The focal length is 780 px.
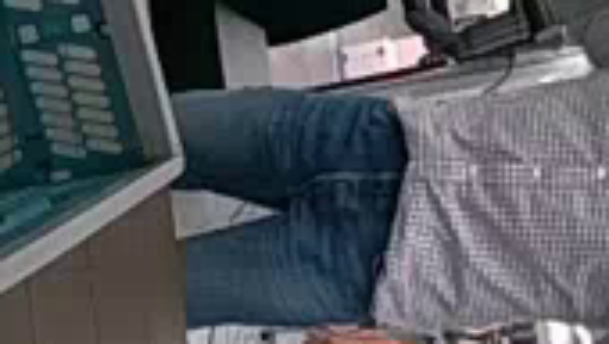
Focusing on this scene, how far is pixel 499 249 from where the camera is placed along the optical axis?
40.75 inches

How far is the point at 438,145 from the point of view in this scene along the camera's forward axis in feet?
3.533

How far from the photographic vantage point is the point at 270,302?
1125mm

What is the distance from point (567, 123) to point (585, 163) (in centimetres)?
6.3

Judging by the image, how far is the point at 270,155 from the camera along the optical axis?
3.816 feet

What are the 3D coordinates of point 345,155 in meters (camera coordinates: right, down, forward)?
(0.062, -0.022, 1.125)

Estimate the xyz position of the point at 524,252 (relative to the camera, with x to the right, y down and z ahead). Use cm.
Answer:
(30.0, 11.0, 102.5)

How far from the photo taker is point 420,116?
111.7 cm

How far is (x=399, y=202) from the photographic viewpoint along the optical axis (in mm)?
1072

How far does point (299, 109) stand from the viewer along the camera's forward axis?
1174 mm

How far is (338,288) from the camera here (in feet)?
3.624

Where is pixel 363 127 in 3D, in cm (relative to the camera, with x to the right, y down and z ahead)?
(8.8, -6.4, 113.3)

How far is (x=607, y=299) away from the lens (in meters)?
1.001
